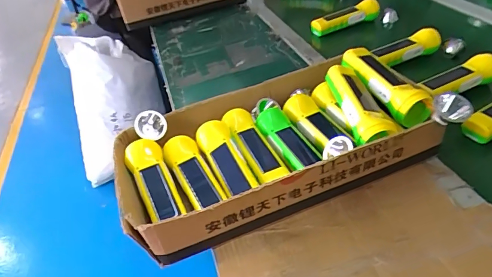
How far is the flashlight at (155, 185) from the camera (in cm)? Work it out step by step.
Endpoints: (137, 139), (168, 218)
Physical size ≈ 11.2 cm
Size in pixels = √((168 - 137)² + (218 - 139)²) = 85 px
Focal length ≈ 370 px
Depth = focal length · physical size / size in pixels = 370 · 11.2 / 85 = 48.8 cm
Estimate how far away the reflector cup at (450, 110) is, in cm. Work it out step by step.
Endpoints: (432, 108), (474, 109)
Physical size ≈ 5.1 cm
Size in pixels = √((474 - 432)² + (109 - 108)²) = 42 px
Depth = focal length · physical size / size in pixels = 370 · 5.1 / 42 = 44.9 cm
